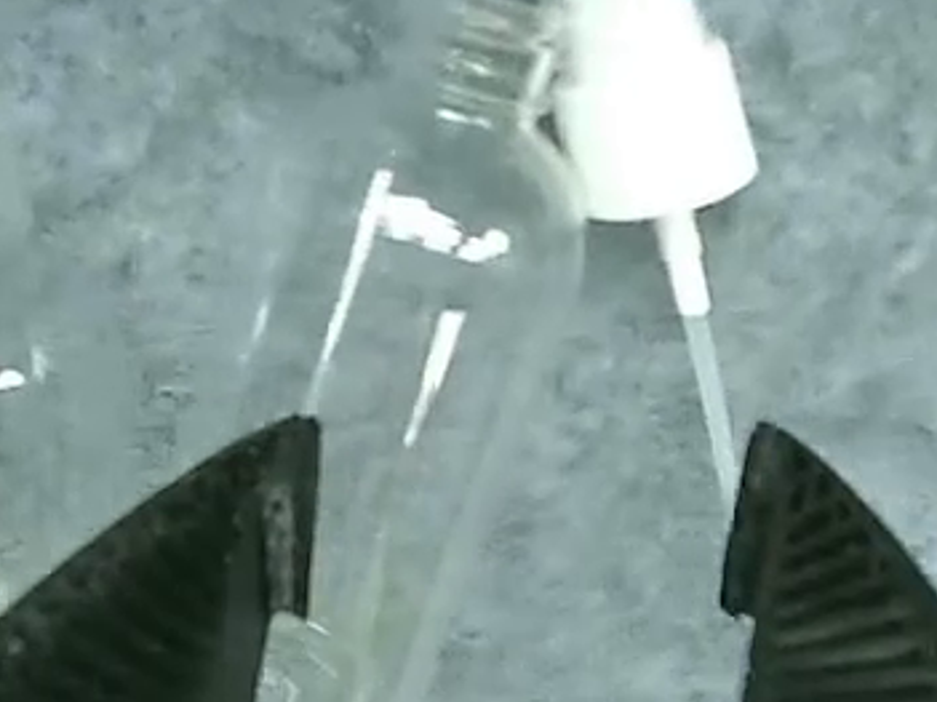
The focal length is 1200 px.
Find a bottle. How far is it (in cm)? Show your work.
Pixel: (407, 326)
Opposite edges: (241, 358), (510, 447)
Span in the image = sqrt((510 - 241)**2 + (447 - 358)**2) = 283 px
Physical span ~ 4.2 cm
Distance = focal length * physical span / span in the image = 1200 * 4.2 / 283 = 17.8 cm
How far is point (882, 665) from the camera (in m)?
0.091
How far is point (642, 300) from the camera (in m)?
0.170
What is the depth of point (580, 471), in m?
0.181
